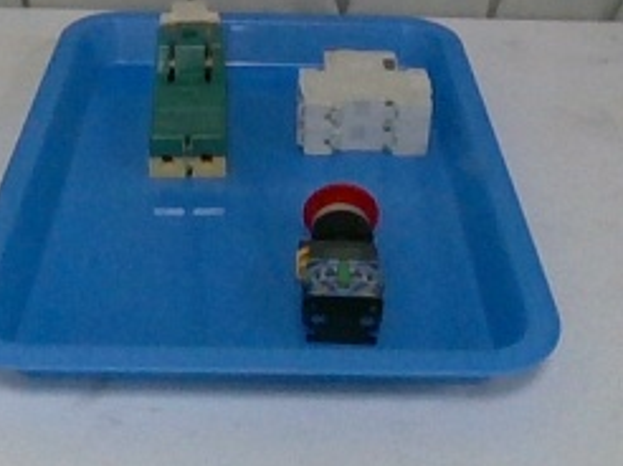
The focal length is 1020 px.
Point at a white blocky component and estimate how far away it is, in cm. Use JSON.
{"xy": [360, 100], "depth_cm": 57.6}
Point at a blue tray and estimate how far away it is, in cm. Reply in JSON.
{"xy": [107, 269], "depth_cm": 50.2}
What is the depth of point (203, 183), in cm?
56.5
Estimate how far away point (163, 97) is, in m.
0.585
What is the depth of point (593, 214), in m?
0.553
